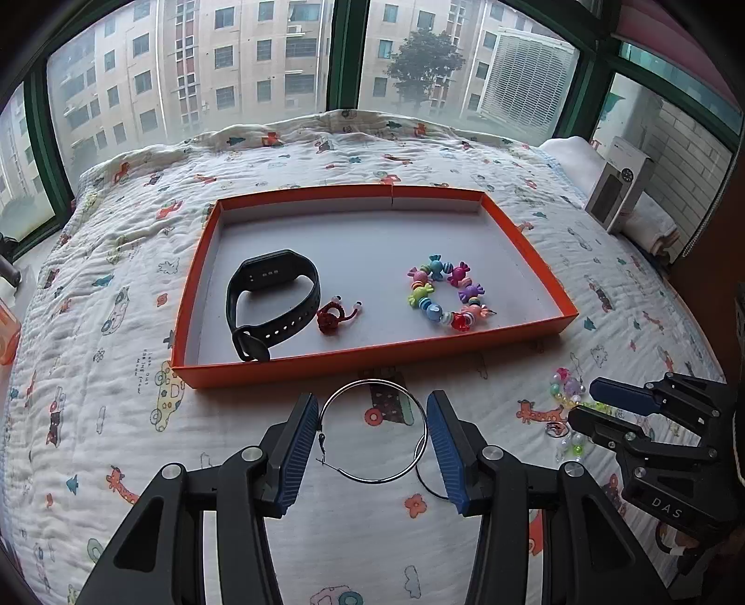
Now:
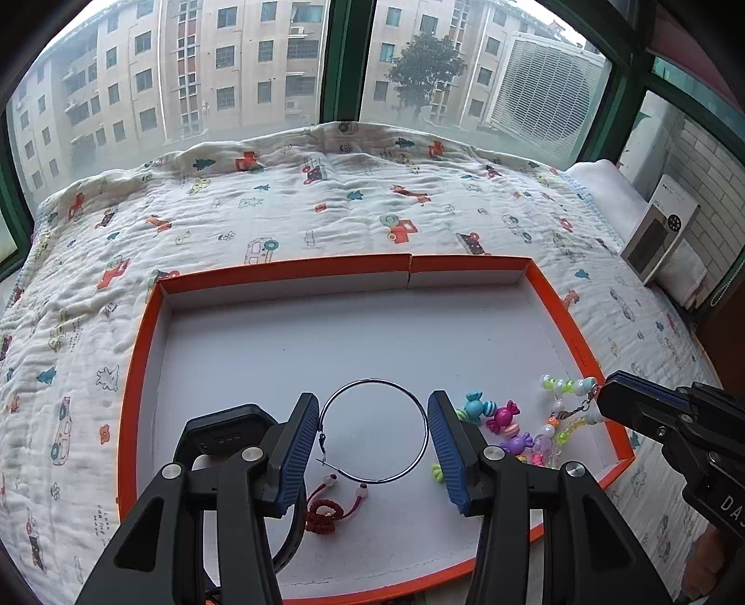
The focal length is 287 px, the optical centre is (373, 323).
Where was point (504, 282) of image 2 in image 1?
[465, 210]
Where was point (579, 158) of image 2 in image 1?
[553, 136]
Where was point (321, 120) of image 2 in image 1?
[328, 109]
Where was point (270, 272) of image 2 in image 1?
[296, 195]
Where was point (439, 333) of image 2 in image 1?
[413, 232]
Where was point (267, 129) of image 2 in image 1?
[284, 116]
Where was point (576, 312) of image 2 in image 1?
[529, 234]
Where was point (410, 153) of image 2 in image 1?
[398, 133]
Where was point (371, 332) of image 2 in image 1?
[366, 229]
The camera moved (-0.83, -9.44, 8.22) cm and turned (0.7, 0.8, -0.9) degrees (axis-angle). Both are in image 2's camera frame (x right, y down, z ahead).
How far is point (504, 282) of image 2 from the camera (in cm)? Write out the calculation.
Same point in image 1: (465, 210)
Lens distortion: too large to triangulate
Estimated depth: about 23.5 cm
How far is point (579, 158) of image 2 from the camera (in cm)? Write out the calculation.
Same point in image 1: (553, 136)
Lens distortion: too large to triangulate
Estimated depth: about 48.8 cm
